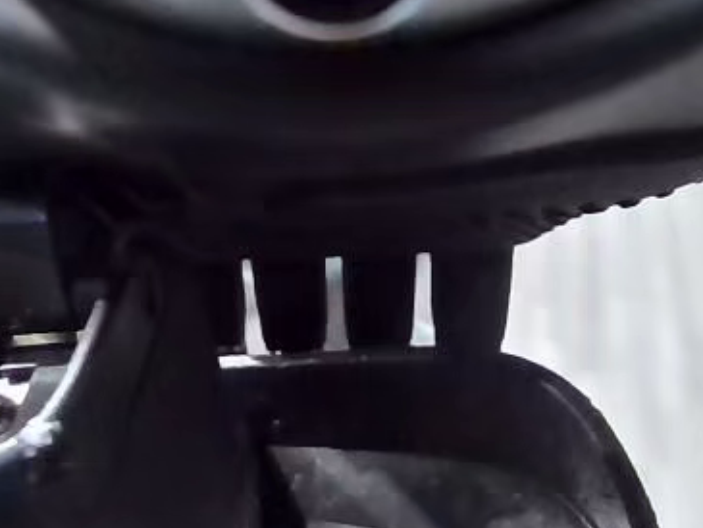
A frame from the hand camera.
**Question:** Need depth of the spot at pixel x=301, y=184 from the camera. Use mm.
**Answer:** about 60 mm

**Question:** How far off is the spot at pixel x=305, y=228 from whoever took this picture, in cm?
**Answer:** about 7.0 cm

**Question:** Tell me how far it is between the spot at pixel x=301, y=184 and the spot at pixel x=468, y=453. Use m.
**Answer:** about 0.092 m

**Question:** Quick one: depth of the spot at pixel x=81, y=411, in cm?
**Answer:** about 5.2 cm

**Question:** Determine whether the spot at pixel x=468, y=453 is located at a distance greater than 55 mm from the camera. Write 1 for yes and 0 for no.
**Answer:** 1

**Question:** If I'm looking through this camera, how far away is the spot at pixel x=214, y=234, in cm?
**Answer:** about 6.8 cm

